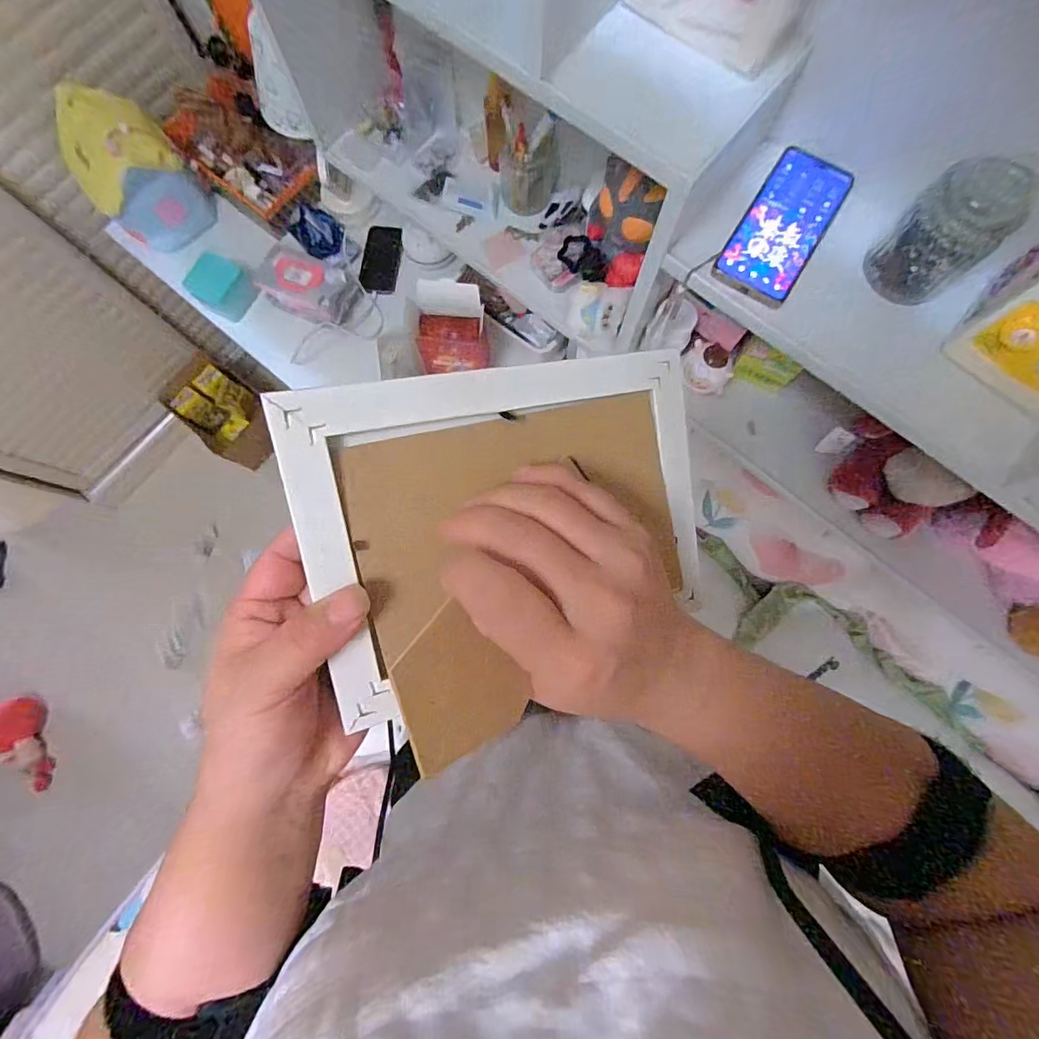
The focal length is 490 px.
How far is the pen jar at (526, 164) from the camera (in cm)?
73.1
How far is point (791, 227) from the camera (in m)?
0.492
